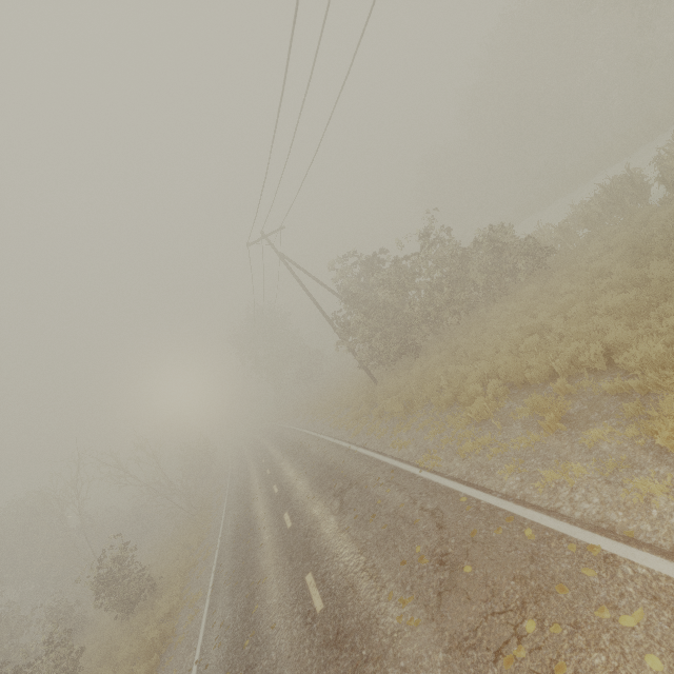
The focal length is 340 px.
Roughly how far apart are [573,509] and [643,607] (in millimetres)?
1653

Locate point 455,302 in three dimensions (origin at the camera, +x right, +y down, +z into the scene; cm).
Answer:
(582, -168, 1656)

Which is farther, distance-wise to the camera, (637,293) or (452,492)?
(637,293)

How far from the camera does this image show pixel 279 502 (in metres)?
14.5

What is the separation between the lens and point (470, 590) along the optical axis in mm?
4898

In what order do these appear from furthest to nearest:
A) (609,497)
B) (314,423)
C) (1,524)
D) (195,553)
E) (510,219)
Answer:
(510,219) → (1,524) → (314,423) → (195,553) → (609,497)

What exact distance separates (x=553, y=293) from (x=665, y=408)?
9.39 metres

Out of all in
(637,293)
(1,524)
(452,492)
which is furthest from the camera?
(1,524)

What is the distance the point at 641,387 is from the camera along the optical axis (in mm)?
5941

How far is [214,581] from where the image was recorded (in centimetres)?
1263

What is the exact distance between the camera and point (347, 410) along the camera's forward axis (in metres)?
21.7

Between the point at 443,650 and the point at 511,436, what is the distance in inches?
176

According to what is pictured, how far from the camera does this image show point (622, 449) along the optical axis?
5.34 meters

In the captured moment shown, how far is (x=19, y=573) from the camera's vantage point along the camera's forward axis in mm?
27234

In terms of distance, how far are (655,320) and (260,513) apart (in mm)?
15502

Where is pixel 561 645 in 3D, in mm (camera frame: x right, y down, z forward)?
(2417, 3312, 3623)

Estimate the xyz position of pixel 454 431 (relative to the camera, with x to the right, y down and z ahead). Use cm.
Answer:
(330, 265, 946)

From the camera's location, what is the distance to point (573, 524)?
4730mm

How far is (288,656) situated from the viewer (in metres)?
6.37

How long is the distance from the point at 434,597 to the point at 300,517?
285 inches

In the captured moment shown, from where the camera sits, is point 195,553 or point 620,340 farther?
point 195,553

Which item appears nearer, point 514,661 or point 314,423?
point 514,661
